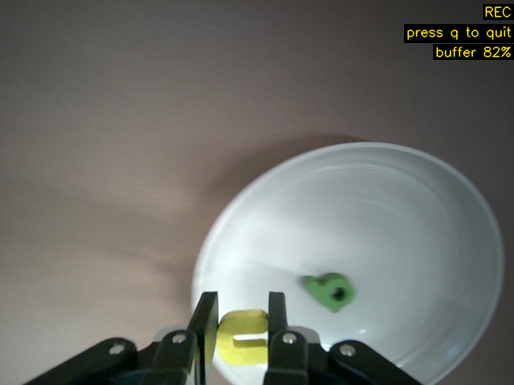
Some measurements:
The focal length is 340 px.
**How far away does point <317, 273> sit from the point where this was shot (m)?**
Point <317, 273> sits 0.232m from the camera.

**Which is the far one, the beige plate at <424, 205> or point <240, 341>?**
Out of the beige plate at <424, 205> and point <240, 341>, the one further from the camera is the beige plate at <424, 205>.

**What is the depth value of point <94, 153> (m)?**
The z-distance from the camera to point <94, 153> is 0.210m.

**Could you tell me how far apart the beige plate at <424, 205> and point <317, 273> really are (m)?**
As the crow flies, the beige plate at <424, 205> to point <317, 273> is 0.083m.

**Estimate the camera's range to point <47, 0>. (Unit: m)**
In camera coordinates, point <47, 0> has a depth of 0.186m.

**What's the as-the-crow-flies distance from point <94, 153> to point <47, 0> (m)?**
A straight line from point <94, 153> to point <47, 0> would be 0.085m long.

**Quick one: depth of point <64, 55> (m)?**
The z-distance from the camera to point <64, 55> is 0.194m.

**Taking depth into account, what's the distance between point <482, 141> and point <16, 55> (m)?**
The distance from point <482, 141> to point <16, 55> is 0.285m.

